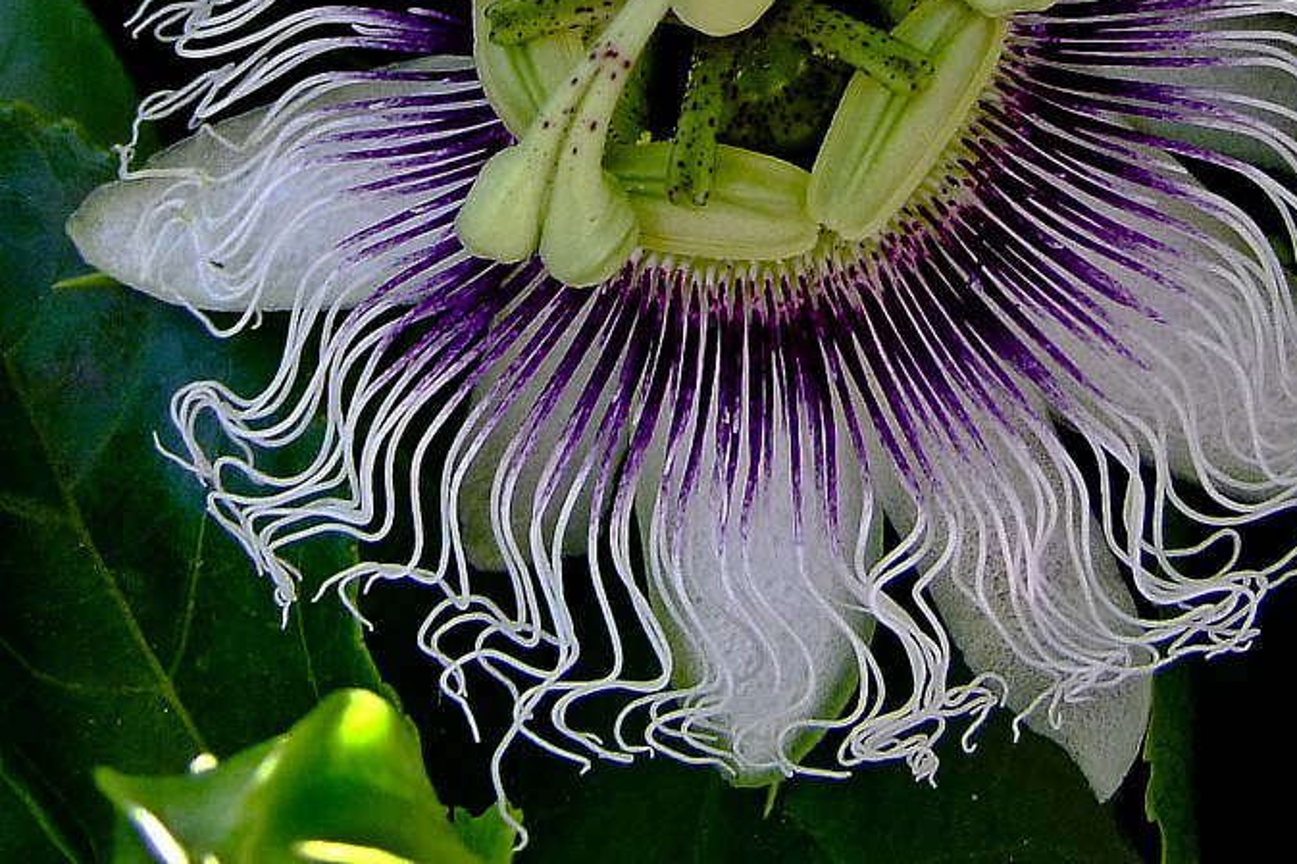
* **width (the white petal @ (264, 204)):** 0.01 m
